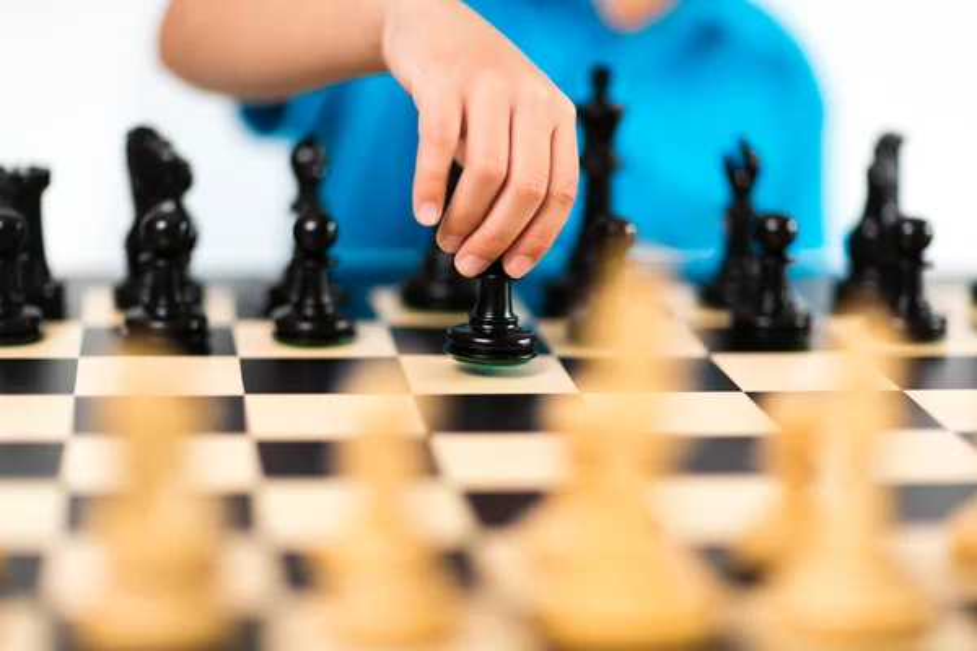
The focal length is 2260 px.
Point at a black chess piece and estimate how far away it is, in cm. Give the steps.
Position in the image: (595, 191)
Opposite edges: (565, 314), (608, 70)
Size in pixels = √((608 - 565)² + (314 - 70)²) = 248 px
Actual size ≈ 9.2 cm
Depth = focal length × actual size / size in pixels = 2260 × 9.2 / 248 = 83.8 cm
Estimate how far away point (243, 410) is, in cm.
67.9
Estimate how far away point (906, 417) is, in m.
0.687
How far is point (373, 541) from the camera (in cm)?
54.0
